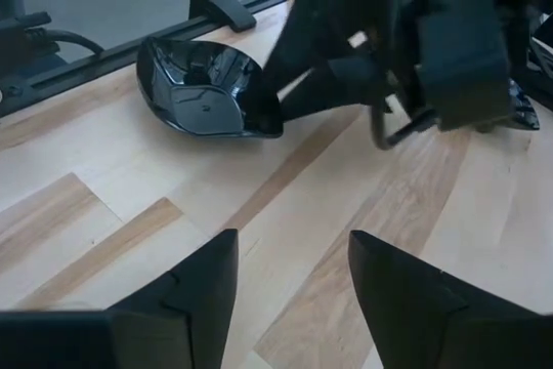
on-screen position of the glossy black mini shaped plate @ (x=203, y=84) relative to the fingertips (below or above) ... above
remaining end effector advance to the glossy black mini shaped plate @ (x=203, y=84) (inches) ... 4.2
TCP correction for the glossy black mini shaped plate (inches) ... left: 1.8; up: 1.7
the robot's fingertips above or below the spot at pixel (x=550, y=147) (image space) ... below
